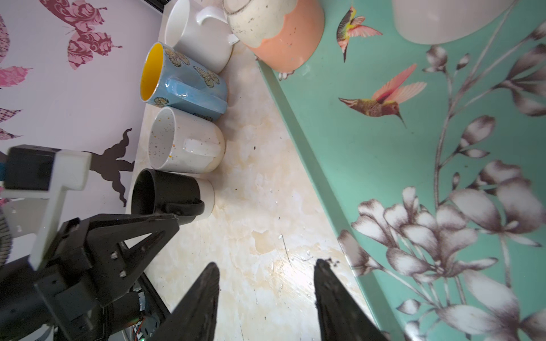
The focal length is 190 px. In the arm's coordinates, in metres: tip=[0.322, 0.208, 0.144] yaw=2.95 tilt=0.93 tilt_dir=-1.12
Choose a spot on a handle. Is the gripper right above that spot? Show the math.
Handle: at (198, 97)
Spot straight below the gripper: (338, 241)
Gap right in the picture ~ -0.149 m
Gap up in the picture ~ 0.166 m
Picture right, in the arm's axes = (cos(yaw), sin(yaw)) = (cos(2.95), sin(2.95)) = (-0.982, 0.190)
Picture up, in the arm's axes = (-sin(yaw), cos(yaw)) = (-0.190, -0.982)
Move = gap right * picture right + gap up * picture up = -0.149 * (-0.982, 0.190) + 0.166 * (-0.190, -0.982) = (0.115, -0.191) m
New position = tip + move = (0.322, 0.208) + (0.115, -0.191) = (0.437, 0.017) m
Distance to move = sqrt(0.115**2 + (-0.191)**2) = 0.223 m
Lined up (within 0.02 m)? 0.223 >= 0.02, so no
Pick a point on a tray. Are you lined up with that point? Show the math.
Tray: at (448, 266)
Spot straight below the gripper: (338, 241)
Gap right in the picture ~ 0.075 m
Gap up in the picture ~ -0.013 m
Picture right, in the arm's axes = (cos(yaw), sin(yaw)) = (cos(2.95), sin(2.95)) = (-0.982, 0.190)
Picture up, in the arm's axes = (-sin(yaw), cos(yaw)) = (-0.190, -0.982)
Move = gap right * picture right + gap up * picture up = 0.075 * (-0.982, 0.190) + (-0.013) * (-0.190, -0.982) = (-0.071, 0.027) m
New position = tip + move = (0.322, 0.208) + (-0.071, 0.027) = (0.251, 0.235) m
Distance to move = sqrt((-0.071)**2 + 0.027**2) = 0.076 m
Lined up (within 0.02 m)? 0.076 >= 0.02, so no
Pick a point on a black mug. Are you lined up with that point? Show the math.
Black mug: at (165, 192)
Spot straight below the gripper: (338, 241)
Gap right in the picture ~ -0.206 m
Gap up in the picture ~ 0.050 m
Picture right, in the arm's axes = (cos(yaw), sin(yaw)) = (cos(2.95), sin(2.95)) = (-0.982, 0.190)
Picture up, in the arm's axes = (-sin(yaw), cos(yaw)) = (-0.190, -0.982)
Move = gap right * picture right + gap up * picture up = -0.206 * (-0.982, 0.190) + 0.050 * (-0.190, -0.982) = (0.193, -0.088) m
New position = tip + move = (0.322, 0.208) + (0.193, -0.088) = (0.515, 0.120) m
Distance to move = sqrt(0.193**2 + (-0.088)**2) = 0.212 m
Lined up (within 0.02 m)? 0.212 >= 0.02, so no
